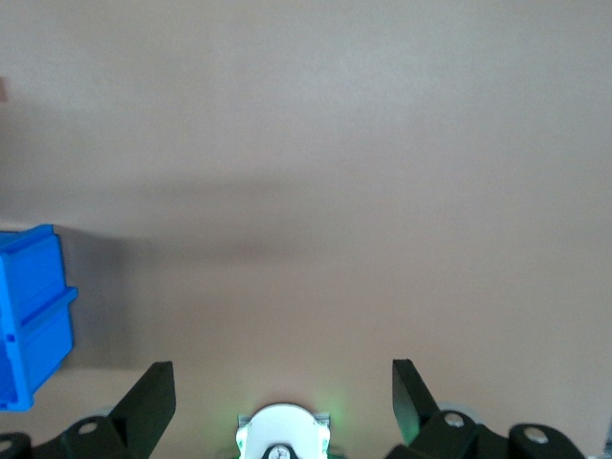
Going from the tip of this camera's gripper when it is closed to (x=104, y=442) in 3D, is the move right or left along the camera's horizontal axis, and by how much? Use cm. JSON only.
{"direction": "left", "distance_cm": 4.3}

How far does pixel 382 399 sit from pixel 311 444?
0.537ft

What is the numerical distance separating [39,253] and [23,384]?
0.194 metres

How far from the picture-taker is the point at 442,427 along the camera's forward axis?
0.101 meters

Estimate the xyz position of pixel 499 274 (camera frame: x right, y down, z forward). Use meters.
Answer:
(0.342, 0.079, 0.659)

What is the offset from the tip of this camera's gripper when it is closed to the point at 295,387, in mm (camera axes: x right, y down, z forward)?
(-16, 248, 561)

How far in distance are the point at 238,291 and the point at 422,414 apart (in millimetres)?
578

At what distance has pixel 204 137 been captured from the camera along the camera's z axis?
0.589m

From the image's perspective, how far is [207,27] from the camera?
543mm

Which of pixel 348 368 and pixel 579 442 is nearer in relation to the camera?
pixel 348 368

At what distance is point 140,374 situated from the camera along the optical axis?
0.714 m

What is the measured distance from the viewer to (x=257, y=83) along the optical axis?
1.858ft

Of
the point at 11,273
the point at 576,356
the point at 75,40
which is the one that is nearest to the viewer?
the point at 11,273

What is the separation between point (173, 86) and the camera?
56.7cm

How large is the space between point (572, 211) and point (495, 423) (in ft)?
1.477

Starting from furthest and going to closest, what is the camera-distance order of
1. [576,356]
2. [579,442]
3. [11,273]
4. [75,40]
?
[579,442]
[576,356]
[75,40]
[11,273]

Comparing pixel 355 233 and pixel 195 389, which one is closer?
pixel 355 233

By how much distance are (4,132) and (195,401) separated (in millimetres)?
580

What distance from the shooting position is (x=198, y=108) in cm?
57.6

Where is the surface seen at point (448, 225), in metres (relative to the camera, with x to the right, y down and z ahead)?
(0.241, -0.010, 0.632)

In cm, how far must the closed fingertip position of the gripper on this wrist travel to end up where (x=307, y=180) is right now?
46.8

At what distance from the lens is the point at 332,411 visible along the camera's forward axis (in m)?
0.741

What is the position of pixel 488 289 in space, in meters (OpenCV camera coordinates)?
(0.326, 0.106, 0.667)

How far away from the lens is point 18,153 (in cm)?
59.4

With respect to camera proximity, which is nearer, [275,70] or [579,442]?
[275,70]

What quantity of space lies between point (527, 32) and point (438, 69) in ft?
0.455

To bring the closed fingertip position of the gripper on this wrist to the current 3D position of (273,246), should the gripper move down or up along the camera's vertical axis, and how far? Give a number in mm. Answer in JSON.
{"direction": "up", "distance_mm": 33}
